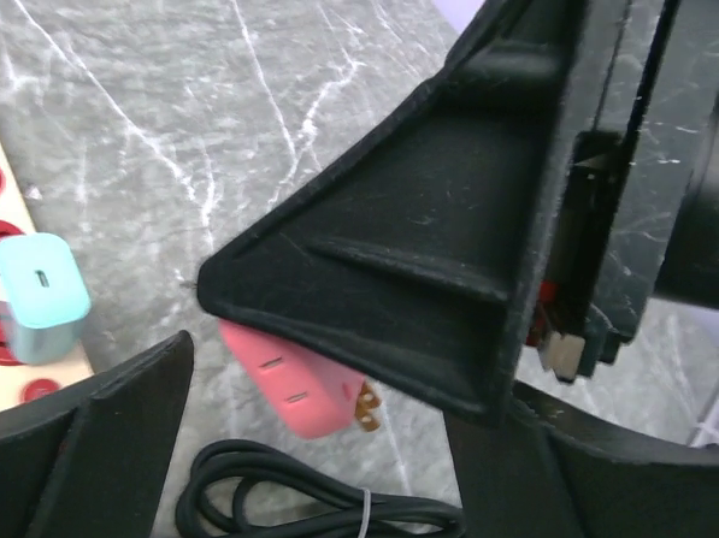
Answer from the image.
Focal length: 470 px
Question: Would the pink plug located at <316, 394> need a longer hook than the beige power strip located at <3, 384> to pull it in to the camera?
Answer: No.

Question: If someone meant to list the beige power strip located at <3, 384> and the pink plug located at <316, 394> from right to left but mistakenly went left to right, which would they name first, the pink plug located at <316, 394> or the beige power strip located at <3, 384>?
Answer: The beige power strip.

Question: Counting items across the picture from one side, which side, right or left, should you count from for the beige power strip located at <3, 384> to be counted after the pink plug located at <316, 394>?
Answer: Right.

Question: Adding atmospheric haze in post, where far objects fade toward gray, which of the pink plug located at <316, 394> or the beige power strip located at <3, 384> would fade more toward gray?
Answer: The beige power strip.

